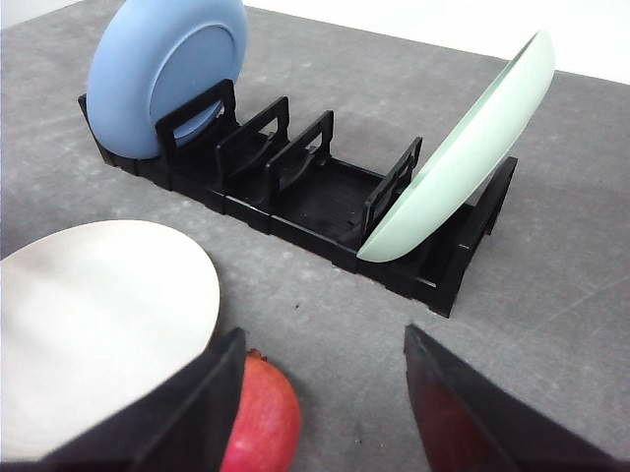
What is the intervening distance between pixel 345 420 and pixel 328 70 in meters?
0.506

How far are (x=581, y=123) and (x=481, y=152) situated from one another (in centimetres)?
38.6

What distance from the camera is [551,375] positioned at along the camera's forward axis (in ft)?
1.032

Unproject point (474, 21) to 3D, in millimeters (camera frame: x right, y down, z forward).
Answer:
(224, -317, 664)

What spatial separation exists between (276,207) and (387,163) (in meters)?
0.152

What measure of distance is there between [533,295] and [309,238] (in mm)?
190

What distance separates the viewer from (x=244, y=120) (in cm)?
55.6

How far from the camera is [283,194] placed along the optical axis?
41.9cm

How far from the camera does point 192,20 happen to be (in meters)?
0.369

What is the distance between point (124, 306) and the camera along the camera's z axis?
361 millimetres

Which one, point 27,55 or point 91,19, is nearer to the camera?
point 27,55

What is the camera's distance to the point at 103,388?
1.018 ft

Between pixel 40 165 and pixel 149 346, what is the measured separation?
290mm

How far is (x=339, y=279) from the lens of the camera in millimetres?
377

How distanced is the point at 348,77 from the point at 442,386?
0.600m

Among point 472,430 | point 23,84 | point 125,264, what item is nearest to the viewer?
point 472,430

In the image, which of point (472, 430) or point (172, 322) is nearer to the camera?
point (472, 430)

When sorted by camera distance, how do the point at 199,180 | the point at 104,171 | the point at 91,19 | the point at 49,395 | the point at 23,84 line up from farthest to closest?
the point at 91,19 → the point at 23,84 → the point at 104,171 → the point at 199,180 → the point at 49,395

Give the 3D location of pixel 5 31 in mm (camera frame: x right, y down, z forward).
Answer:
(-554, -354, 770)

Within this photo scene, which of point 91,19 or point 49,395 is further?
point 91,19

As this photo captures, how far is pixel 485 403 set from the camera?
0.274 ft

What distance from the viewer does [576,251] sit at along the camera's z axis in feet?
1.300

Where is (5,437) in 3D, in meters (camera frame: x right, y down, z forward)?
(-0.207, 0.132, 0.287)
